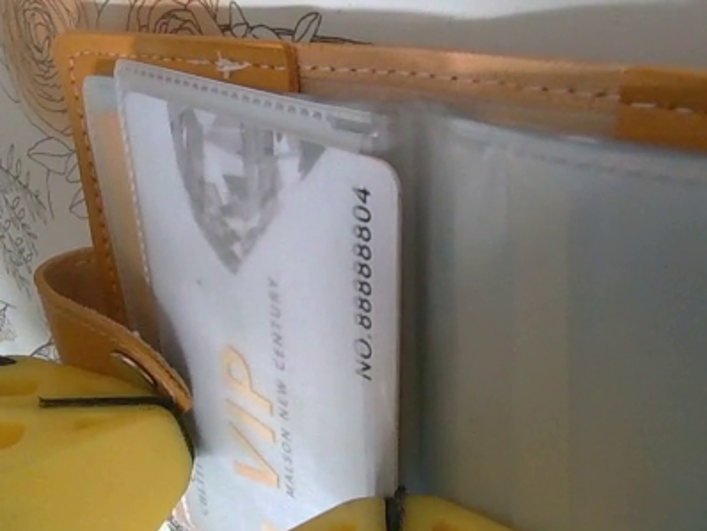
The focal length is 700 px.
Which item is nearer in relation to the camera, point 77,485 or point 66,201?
point 77,485

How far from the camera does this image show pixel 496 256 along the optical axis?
0.072 metres

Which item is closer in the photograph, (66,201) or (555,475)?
(555,475)

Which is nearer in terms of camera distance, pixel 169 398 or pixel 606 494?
pixel 606 494

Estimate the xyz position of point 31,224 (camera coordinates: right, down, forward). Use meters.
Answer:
(-0.077, -0.010, 0.167)

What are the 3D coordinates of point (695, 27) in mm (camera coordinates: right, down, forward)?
(30, -21, 60)

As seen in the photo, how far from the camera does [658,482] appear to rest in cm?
6.7

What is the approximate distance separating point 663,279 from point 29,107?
0.441 feet

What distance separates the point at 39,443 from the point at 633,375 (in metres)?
0.085

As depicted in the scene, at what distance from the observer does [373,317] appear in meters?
0.083

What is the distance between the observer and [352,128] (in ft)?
0.251

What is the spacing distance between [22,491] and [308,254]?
53 mm

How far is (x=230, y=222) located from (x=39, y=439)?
45 millimetres

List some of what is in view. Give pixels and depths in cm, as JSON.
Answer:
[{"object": "white VIP card", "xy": [281, 304], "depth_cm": 9.5}]

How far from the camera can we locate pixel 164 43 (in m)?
0.103

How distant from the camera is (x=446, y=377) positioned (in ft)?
0.271

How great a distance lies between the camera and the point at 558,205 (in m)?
0.065

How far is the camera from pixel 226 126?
9.1 cm
